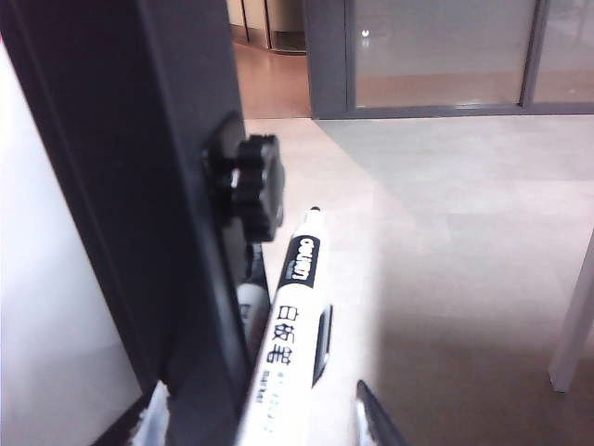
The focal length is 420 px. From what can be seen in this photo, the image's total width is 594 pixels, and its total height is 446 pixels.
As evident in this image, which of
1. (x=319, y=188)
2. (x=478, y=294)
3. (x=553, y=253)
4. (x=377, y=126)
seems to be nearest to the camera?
(x=478, y=294)

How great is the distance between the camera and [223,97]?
0.08m

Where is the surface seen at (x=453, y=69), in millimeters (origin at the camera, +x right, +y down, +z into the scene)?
(954, -963, 2681)

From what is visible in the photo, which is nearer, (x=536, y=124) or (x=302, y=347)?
(x=302, y=347)

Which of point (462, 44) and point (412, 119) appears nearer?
point (462, 44)

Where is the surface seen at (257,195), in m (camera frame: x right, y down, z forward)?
(-0.009, -0.005, 0.082)

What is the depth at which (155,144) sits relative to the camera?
2.80 inches

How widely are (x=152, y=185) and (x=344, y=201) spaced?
76.89 inches

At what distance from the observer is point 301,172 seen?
91.58 inches

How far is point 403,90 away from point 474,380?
2.12m

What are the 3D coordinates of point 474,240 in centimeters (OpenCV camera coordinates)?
(67.2, 7.2, 165.1)

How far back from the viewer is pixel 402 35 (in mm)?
2622

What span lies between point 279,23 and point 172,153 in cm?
388.2

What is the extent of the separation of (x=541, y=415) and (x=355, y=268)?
0.72 meters

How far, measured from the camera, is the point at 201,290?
0.09 meters

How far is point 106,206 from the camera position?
0.08 meters

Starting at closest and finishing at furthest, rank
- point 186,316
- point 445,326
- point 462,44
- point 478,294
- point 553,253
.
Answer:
point 186,316 → point 445,326 → point 478,294 → point 553,253 → point 462,44

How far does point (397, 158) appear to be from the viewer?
2.38 meters

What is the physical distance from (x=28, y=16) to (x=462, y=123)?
302.3 centimetres

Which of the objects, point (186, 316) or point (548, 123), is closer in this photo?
point (186, 316)

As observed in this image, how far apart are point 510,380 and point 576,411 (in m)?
0.16

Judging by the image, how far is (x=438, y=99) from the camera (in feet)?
9.15

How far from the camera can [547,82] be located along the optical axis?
103.81 inches
